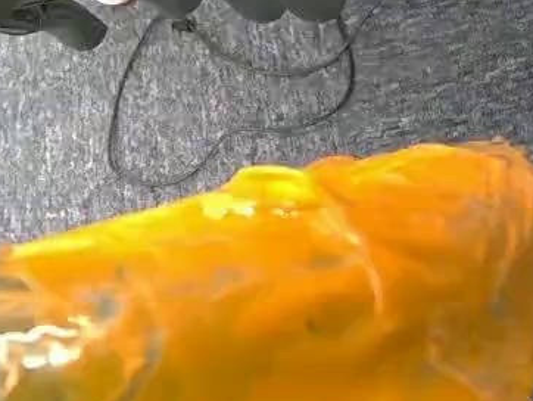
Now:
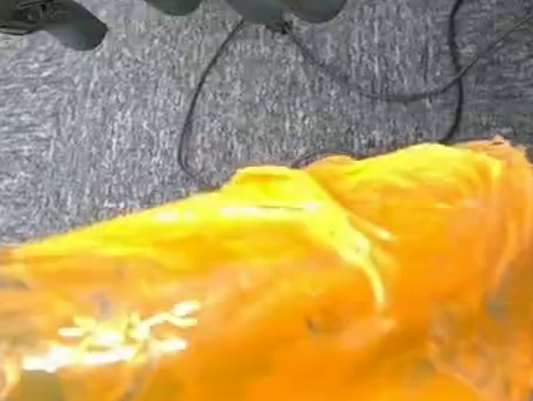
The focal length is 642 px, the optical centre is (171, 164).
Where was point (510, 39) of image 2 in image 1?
[385, 5]
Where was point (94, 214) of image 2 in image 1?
[38, 227]
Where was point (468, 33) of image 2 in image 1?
[351, 5]
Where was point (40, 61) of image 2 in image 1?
out of view
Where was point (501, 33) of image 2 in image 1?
[376, 1]
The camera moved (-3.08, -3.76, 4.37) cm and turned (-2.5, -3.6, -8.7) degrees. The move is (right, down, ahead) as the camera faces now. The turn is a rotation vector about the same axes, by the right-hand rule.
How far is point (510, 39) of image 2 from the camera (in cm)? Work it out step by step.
Match in image 1: (385, 5)
Lens distortion: small
With the camera's turn undone = (385, 5) rotated by (2.5, 3.6, 8.7) degrees = (458, 9)
Parallax in x = 458 − 510 = -52 px
Pixels from centre = 458 − 171 = 287 px
Depth = (focal length × move right − pixels from centre × move ahead) ÷ parallax = (642 × (-3.08) − 287 × 4.37) ÷ (-52) = (-1977.36 − 1254.19) ÷ (-52) = -3231.55 ÷ (-52) = 62.1 cm
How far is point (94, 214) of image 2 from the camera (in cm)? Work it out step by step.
Match in image 1: (38, 227)
Lens distortion: small
With the camera's turn undone = (38, 227) rotated by (2.5, 3.6, 8.7) degrees = (74, 181)
Parallax in y = 181 − 214 = -33 px
Pixels from centre = 181 − 164 = 17 px
Depth = (focal length × move down − pixels from centre × move ahead) ÷ parallax = (642 × (-3.76) − 17 × 4.37) ÷ (-33) = (-2413.92 − 74.29) ÷ (-33) = -2488.21 ÷ (-33) = 75.4 cm
